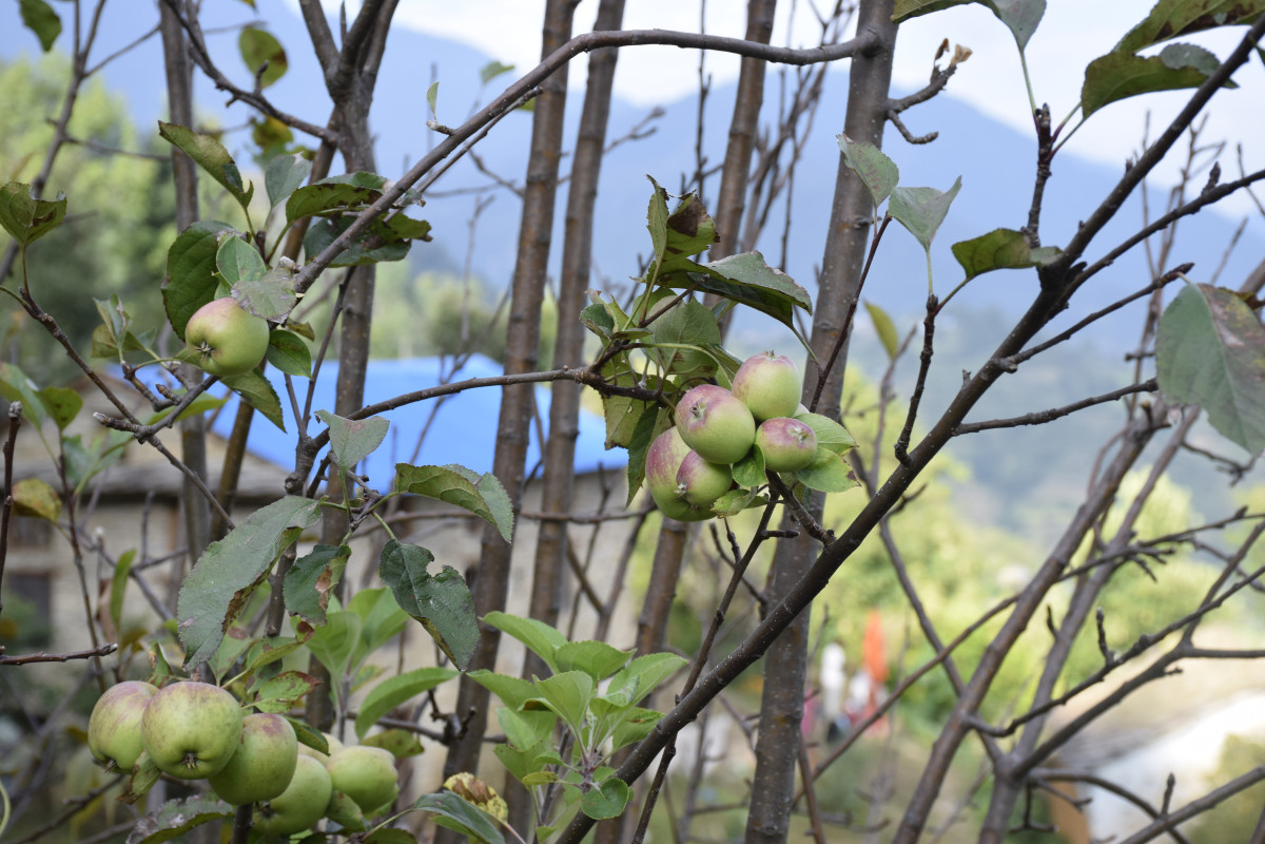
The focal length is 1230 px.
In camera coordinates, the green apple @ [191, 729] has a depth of 0.55 metres.
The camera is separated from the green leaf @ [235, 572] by 0.54 metres.
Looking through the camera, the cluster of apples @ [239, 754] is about 0.59 metres away.
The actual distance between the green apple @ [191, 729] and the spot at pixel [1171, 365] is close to 0.44 metres.
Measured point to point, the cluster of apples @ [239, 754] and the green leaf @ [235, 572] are 0.11 metres apart.
